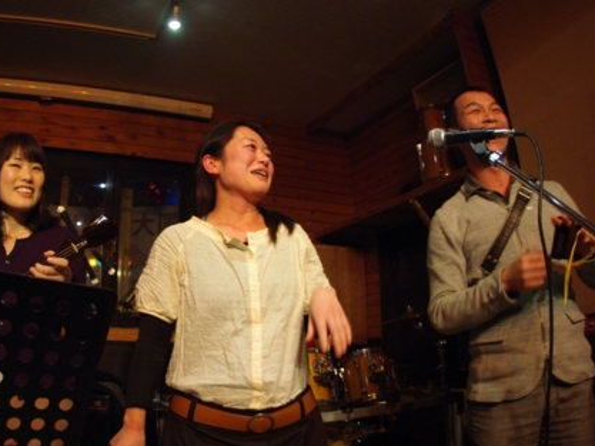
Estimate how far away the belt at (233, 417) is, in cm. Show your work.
Edge pixels: (170, 410), (315, 402)
Physical size parallel to the image plane: about 32.3 cm
Size in the image = sqrt((315 - 170)^2 + (410 - 402)^2) = 145 px
Focal length: about 500 px
Distance from the camera = focal length * physical size / size in the image = 500 * 32.3 / 145 = 111.4 cm
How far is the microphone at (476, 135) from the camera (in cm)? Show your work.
Edge pixels: (427, 136), (513, 136)
Physical size parallel to the image plane: about 20.0 cm
Size in the image = 513 - 427 = 86 px
Distance from the camera = focal length * physical size / size in the image = 500 * 20.0 / 86 = 116.3 cm
